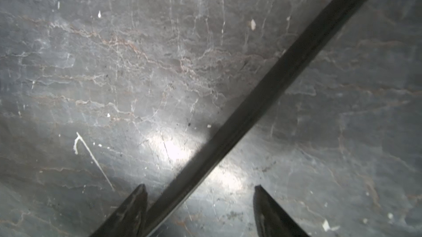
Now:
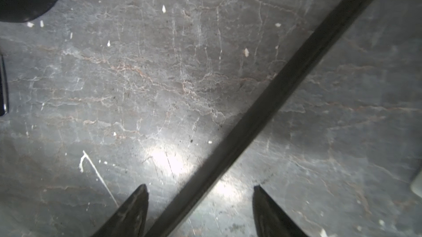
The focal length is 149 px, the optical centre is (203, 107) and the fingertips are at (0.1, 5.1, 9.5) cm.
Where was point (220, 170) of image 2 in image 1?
[214, 160]
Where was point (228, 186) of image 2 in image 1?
[227, 172]
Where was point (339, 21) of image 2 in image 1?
out of view
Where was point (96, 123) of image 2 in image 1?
[89, 103]
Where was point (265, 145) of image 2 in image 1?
[269, 130]
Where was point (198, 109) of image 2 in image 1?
[197, 89]
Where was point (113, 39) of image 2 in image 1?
[104, 8]
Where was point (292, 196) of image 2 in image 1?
[295, 185]
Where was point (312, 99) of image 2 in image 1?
[325, 80]
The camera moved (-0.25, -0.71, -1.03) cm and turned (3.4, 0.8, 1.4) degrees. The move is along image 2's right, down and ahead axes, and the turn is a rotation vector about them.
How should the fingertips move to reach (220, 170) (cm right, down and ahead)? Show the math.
In image 1: (214, 160)
Lens distortion: small
Without the rotation = (214, 160) rotated by (-3.4, -0.8, -1.4) degrees = (214, 170)
Parallax in x = 214 - 220 = -6 px, too small to triangulate
Depth by eye ≈ 13.2 cm
Right of the camera ≈ 1.6 cm
Down from the camera ≈ 5.2 cm
From the fingertips = (right, down, depth) - fingertips = (1.6, 5.2, 13.2) - (0.1, 5.1, 9.5) = (1.5, 0.1, 3.7) cm
Would closing now pinch that exact spot? no
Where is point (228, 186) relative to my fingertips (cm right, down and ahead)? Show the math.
In image 1: (227, 172)
Lens distortion: small
Without the rotation = (227, 172) rotated by (-3.4, -0.8, -1.4) degrees = (227, 182)
Parallax in y = 182 - 186 = -4 px, too small to triangulate
Depth by eye ≈ 13.4 cm
Right of the camera ≈ 2.3 cm
Down from the camera ≈ 6.6 cm
From the fingertips = (right, down, depth) - fingertips = (2.3, 6.6, 13.4) - (0.1, 5.1, 9.5) = (2.2, 1.5, 3.9) cm
Would closing now pinch that exact spot? no
